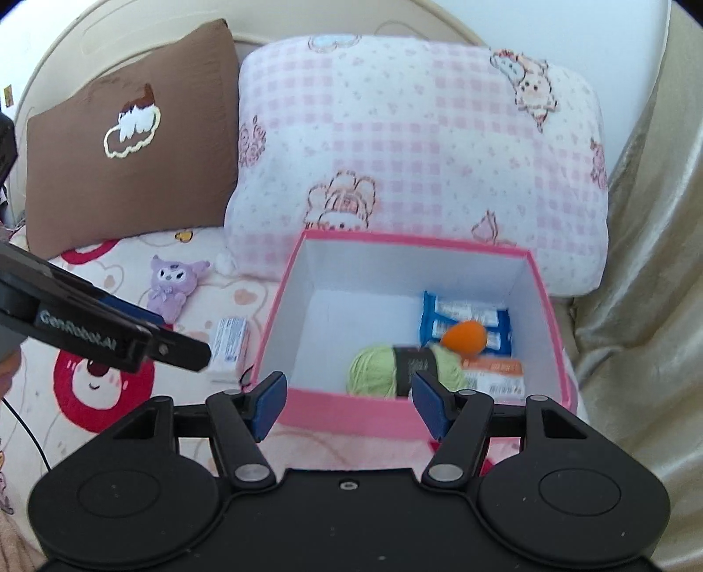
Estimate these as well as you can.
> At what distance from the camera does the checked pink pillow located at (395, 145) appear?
~40.6 centimeters.
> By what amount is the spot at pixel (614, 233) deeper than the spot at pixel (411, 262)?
~11.6 centimeters.
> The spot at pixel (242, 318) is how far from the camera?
~41.7 centimeters.
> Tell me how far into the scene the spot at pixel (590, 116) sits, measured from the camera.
~34.2 centimeters.
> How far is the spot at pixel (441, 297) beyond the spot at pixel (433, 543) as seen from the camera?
~40.2 centimeters.
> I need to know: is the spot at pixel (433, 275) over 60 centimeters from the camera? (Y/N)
N.
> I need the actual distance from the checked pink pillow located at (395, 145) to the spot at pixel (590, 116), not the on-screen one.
~33.0 centimeters.
